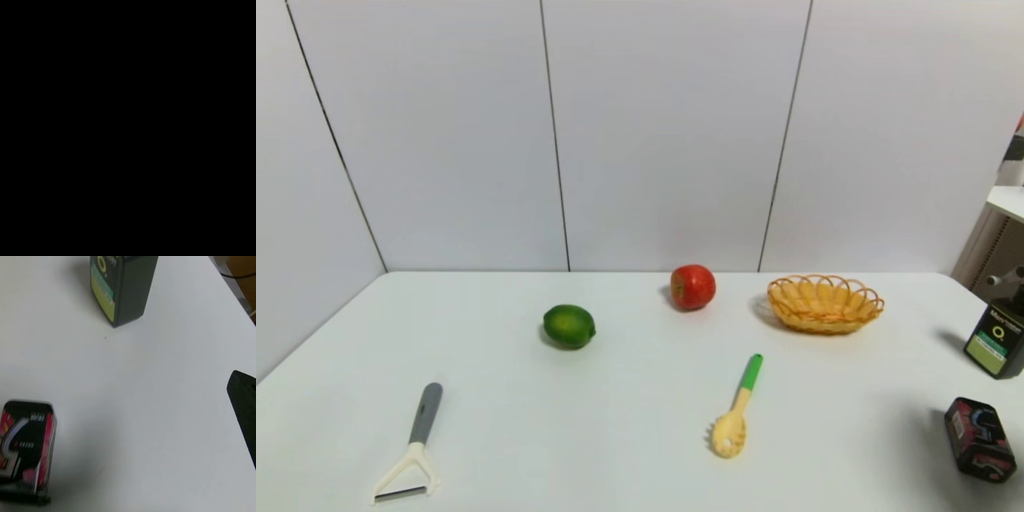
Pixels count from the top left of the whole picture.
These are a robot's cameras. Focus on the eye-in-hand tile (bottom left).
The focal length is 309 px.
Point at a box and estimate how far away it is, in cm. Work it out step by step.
Pixel: (22, 451)
Edge pixels: (17, 501), (29, 401)
Size in the image = sqrt((29 - 17)^2 + (501 - 401)^2) = 101 px
Physical size ≈ 7.5 cm
Depth = focal length * physical size / size in the image = 309 * 7.5 / 101 = 22.9 cm
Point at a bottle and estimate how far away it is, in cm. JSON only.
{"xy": [122, 274], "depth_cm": 23.7}
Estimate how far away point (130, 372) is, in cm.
29.8
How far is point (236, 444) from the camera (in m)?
0.271
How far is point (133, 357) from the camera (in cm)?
30.4
